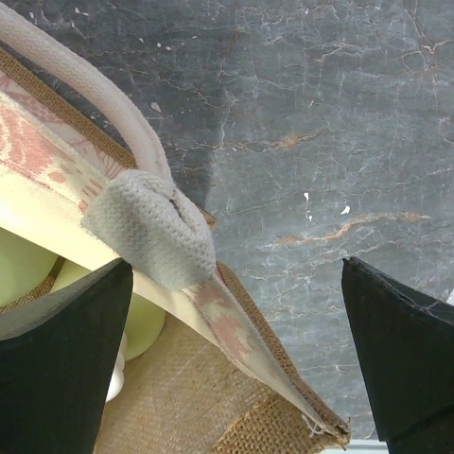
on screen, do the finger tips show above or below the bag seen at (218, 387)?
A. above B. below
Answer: A. above
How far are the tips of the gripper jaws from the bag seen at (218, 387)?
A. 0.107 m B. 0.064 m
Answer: B. 0.064 m
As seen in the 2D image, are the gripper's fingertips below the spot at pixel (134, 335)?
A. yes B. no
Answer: B. no
